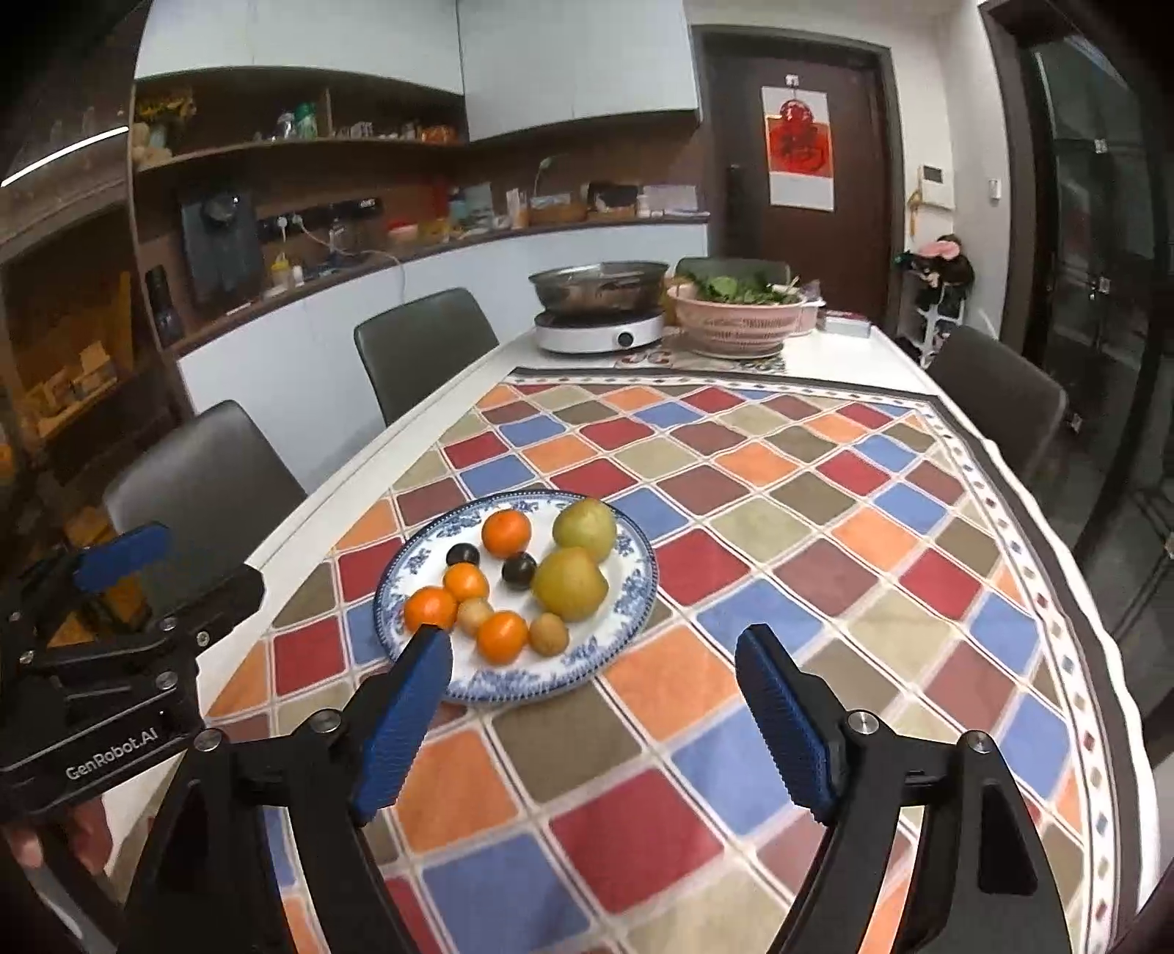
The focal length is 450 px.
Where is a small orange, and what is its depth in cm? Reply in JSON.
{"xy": [503, 634], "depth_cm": 27.1}
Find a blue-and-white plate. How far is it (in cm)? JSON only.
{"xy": [629, 568], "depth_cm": 33.1}
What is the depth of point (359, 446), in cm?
114.0
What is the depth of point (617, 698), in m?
0.26
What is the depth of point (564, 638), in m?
0.28
